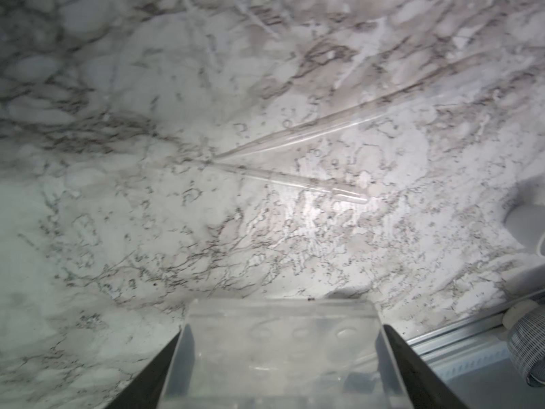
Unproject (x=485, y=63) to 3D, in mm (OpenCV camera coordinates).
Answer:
(157, -97, 163)

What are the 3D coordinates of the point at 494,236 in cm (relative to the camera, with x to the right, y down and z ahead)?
(24.0, 3.2, 23.5)

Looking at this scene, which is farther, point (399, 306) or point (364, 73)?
point (399, 306)

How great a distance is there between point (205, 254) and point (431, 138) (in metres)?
0.204

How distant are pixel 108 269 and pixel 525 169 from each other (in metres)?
0.377

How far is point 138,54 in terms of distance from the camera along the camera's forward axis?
5.28 inches

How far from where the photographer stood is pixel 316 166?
17.5 cm

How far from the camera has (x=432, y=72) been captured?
0.160 metres

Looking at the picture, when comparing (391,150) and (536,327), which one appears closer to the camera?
(391,150)

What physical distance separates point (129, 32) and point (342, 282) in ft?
0.785

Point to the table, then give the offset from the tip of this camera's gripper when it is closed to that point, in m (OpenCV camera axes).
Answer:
[87,212], offset (-0.131, -0.047, 0.071)

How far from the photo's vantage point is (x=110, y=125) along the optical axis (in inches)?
5.74

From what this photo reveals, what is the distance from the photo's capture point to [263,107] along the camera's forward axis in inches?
6.06

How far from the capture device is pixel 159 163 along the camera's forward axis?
158mm

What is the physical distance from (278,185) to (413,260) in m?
0.166

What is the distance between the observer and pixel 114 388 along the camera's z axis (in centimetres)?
23.5

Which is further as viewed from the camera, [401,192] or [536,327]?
[536,327]

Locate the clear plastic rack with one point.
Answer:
(281, 357)

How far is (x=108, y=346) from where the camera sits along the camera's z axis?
21.3cm
